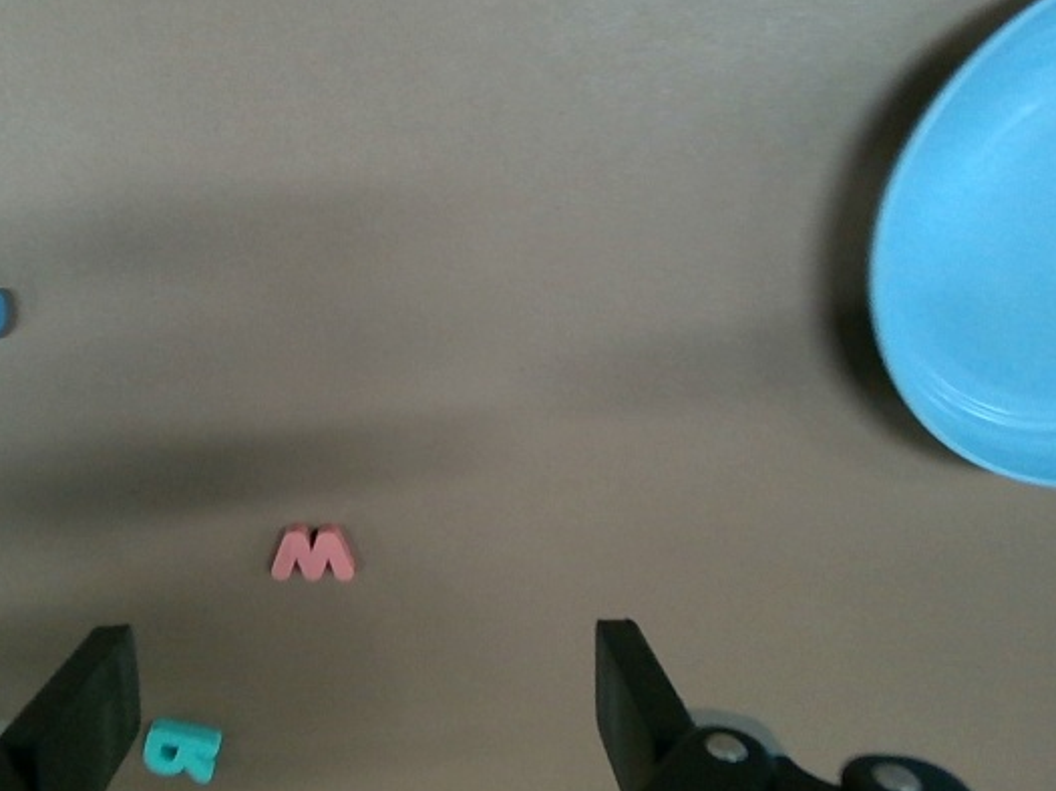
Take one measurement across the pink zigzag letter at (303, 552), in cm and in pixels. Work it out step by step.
Real size: about 3.2 cm
Edge pixels: (276, 552), (350, 552)
Apparent size = 350 - 276 = 74 px
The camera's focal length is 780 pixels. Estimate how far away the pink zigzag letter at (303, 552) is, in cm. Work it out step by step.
Distance = focal length * real size / apparent size = 780 * 3.2 / 74 = 33.7 cm
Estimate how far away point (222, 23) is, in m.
0.282
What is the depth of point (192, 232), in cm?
30.4
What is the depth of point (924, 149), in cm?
28.6
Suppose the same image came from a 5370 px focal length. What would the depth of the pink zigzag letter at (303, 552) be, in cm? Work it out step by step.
Distance = focal length * real size / apparent size = 5370 * 3.2 / 74 = 232.2 cm
